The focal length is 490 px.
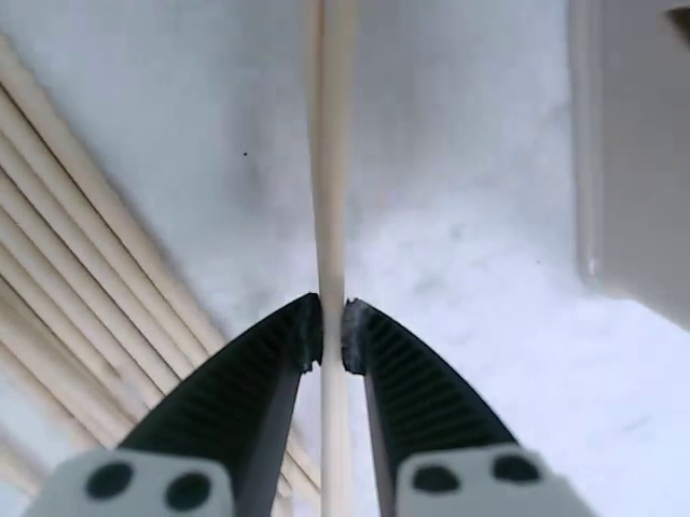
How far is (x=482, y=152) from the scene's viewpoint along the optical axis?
157 millimetres

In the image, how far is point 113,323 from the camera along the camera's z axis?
0.496 ft

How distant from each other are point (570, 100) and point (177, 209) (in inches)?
4.97

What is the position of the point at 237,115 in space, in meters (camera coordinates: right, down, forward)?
(-0.029, -0.039, 0.141)

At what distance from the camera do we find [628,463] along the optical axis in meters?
0.211

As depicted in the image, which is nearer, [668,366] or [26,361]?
[26,361]

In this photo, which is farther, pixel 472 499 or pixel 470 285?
pixel 470 285

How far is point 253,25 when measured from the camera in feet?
0.445

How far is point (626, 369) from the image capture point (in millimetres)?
195

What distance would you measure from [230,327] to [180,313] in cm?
1.6

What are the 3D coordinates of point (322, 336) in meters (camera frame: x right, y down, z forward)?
(-0.005, 0.024, 0.136)

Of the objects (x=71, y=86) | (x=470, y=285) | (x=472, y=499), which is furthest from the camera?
(x=470, y=285)

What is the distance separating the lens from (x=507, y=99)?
0.153 metres

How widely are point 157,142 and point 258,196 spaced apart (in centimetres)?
3.2

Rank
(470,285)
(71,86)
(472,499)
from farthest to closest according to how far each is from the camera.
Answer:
(470,285), (71,86), (472,499)

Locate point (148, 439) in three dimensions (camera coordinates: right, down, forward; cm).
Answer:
(-3.3, 3.2, 8.5)

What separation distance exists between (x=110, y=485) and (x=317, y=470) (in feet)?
0.393

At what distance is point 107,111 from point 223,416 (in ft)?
0.296

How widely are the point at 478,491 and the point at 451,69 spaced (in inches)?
4.63

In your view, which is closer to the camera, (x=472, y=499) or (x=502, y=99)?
(x=472, y=499)

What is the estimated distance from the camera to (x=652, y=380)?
20.0 centimetres

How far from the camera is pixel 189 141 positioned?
14.0 cm

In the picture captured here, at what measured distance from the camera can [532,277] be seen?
17.4 cm
